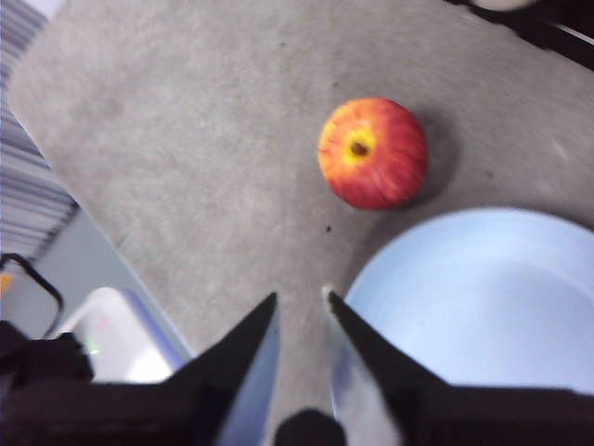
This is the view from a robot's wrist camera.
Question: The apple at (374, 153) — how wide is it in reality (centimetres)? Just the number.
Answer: 7.1

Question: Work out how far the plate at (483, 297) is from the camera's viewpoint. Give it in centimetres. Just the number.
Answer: 27.2

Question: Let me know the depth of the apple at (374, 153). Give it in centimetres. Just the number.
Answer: 25.9

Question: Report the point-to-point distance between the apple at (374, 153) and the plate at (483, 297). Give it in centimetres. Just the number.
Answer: 11.7

